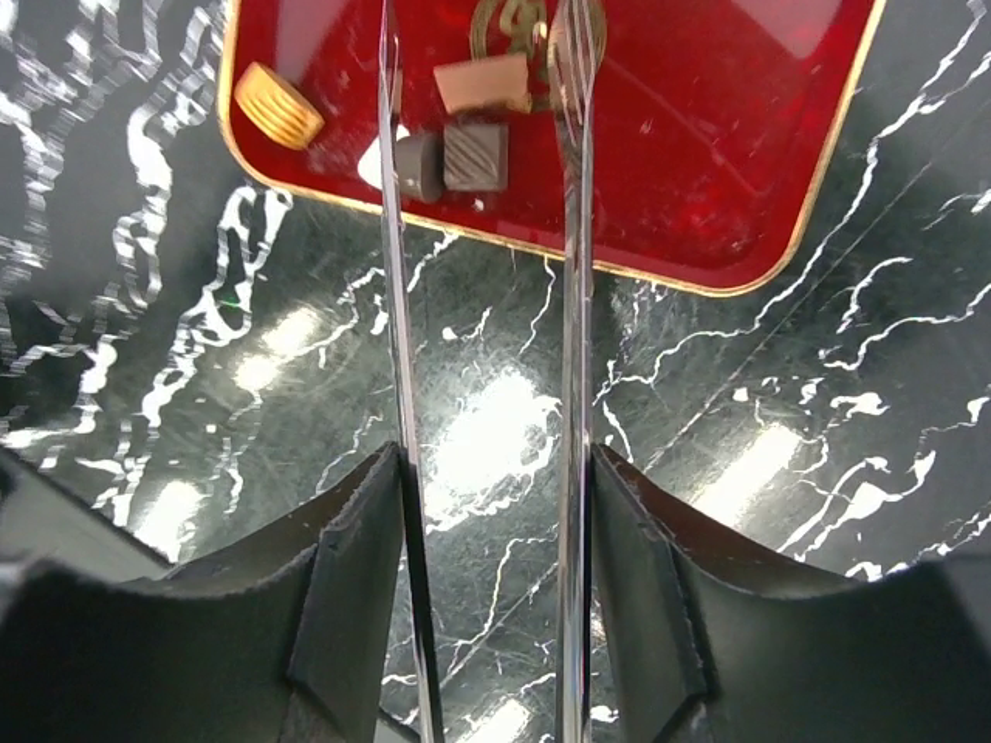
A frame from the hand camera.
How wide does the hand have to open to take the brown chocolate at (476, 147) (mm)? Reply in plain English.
The brown chocolate at (476, 147): about 26 mm.

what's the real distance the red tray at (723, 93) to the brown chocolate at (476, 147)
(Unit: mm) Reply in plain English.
Roughly 103 mm in a straight line.

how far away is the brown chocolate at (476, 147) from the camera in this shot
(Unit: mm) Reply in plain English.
Roughly 242 mm.

